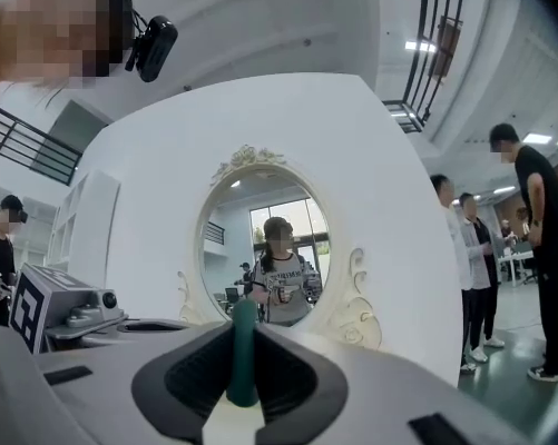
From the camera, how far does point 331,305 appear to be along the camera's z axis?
0.395 meters

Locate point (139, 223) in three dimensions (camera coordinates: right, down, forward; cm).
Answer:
(-71.7, -0.8, 69.7)

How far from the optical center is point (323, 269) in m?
0.455

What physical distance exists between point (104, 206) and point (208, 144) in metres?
0.806

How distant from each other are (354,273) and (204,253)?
0.488m

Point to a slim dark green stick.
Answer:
(244, 352)

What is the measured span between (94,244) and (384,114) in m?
1.616

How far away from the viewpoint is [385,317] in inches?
15.28

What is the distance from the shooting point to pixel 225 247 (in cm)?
57.5

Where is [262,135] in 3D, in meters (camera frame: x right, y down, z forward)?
(-0.062, -0.369, 0.672)

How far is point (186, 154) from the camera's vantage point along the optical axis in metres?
0.758

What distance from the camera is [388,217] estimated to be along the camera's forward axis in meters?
0.477

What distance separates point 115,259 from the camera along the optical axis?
0.668 metres

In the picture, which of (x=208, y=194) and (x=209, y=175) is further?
(x=209, y=175)

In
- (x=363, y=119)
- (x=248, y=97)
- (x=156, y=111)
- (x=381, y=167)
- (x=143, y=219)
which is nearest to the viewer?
(x=381, y=167)

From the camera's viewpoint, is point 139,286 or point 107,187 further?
point 107,187

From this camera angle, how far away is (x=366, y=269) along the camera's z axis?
40.8 centimetres

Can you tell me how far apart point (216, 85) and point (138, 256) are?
1187 mm
